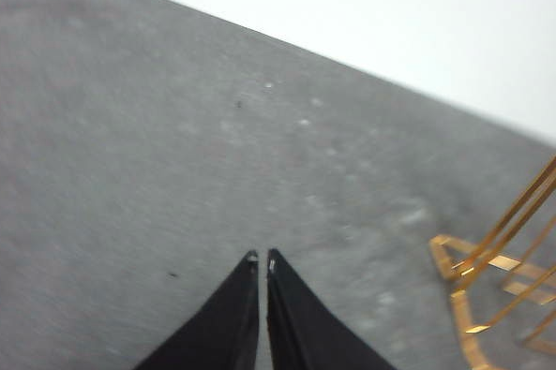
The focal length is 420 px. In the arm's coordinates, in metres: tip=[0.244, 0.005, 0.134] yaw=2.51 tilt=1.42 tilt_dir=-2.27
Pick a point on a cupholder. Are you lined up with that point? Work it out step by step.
Cupholder: pixel (481, 291)
Spot straight below the gripper: below the picture
Error right in the picture ≈ 0.233 m
Error up in the picture ≈ 0.161 m
Picture right, in the arm's axes = (cos(yaw), sin(yaw)) = (cos(2.51), sin(2.51)) = (-0.807, 0.590)
Picture up, in the arm's axes = (-sin(yaw), cos(yaw)) = (-0.590, -0.807)
Move = error right × picture right + error up × picture up = 0.233 × (-0.807, 0.590) + 0.161 × (-0.590, -0.807) = (-0.283, 0.008) m
New position = tip + move = (0.244, 0.005) + (-0.283, 0.008) = (-0.039, 0.013) m
Length of the move = √((-0.283)² + 0.008²) = 0.283 m
Lined up (within 0.02 m)? 0.283 ≥ 0.02, so no
